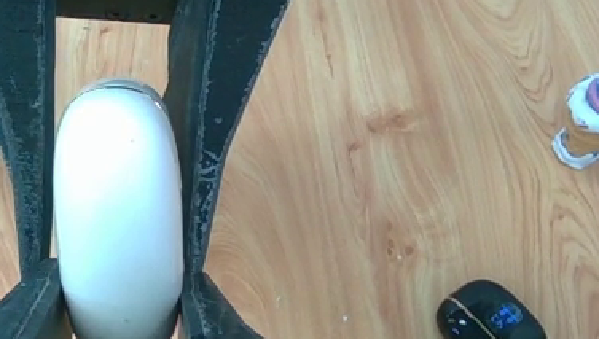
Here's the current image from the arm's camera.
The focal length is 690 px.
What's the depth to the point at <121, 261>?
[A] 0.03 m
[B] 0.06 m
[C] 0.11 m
C

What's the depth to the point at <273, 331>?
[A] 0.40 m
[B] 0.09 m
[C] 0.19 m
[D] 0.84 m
A

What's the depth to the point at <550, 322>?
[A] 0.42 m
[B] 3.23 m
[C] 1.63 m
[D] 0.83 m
A

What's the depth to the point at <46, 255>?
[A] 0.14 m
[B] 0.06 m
A

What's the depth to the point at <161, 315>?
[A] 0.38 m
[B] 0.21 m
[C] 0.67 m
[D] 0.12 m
D

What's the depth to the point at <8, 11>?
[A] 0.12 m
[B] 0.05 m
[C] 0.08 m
A

